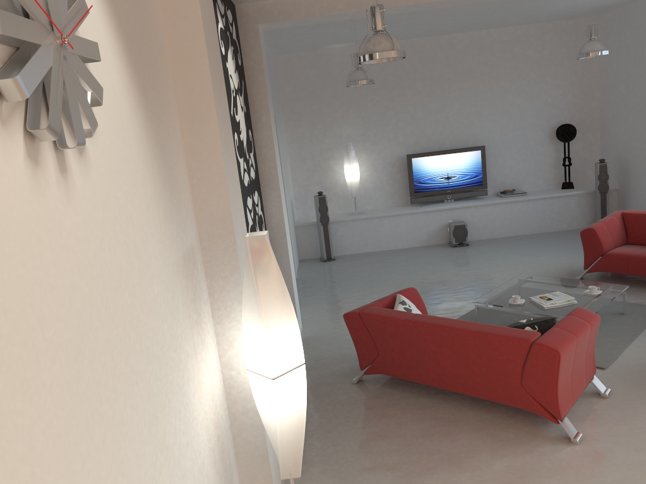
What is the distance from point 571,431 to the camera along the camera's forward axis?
379cm

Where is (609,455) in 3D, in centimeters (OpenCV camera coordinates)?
(183, 137, 359)

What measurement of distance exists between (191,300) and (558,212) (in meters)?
8.28

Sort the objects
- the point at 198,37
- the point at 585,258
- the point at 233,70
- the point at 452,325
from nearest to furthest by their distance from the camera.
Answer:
the point at 198,37 < the point at 452,325 < the point at 233,70 < the point at 585,258

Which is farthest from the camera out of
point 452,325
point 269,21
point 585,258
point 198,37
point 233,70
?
point 585,258

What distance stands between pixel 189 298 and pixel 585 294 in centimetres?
440

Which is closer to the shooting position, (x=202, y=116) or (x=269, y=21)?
(x=202, y=116)

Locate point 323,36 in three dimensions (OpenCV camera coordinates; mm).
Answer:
(9, -2978, 8103)

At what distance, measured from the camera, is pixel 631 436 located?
3748 mm

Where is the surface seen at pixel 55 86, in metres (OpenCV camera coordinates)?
(-0.71, -0.41, 1.49)

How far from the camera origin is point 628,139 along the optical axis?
8.96 meters

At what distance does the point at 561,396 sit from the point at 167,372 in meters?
2.73

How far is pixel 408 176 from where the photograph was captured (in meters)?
10.1

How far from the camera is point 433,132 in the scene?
390 inches

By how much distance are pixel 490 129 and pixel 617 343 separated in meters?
5.59

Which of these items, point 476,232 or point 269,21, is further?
point 476,232

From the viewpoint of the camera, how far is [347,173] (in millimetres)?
9723

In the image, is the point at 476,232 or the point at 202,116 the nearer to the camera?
the point at 202,116

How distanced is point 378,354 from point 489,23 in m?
6.37

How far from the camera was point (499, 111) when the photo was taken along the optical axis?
981 centimetres

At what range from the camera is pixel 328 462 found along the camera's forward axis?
3871 mm

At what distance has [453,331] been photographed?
4.04 meters

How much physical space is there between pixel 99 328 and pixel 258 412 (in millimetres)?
1748
